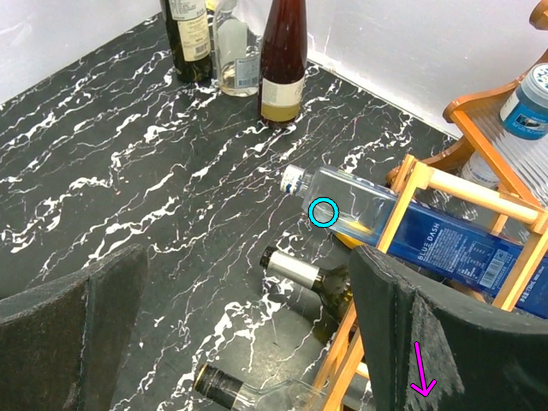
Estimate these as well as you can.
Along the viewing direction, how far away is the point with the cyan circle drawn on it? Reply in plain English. 40.5 cm from the camera.
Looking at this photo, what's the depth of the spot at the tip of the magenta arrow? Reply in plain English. The depth is 8.4 cm.
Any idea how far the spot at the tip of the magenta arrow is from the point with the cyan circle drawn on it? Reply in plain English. Roughly 32.3 cm in a straight line.
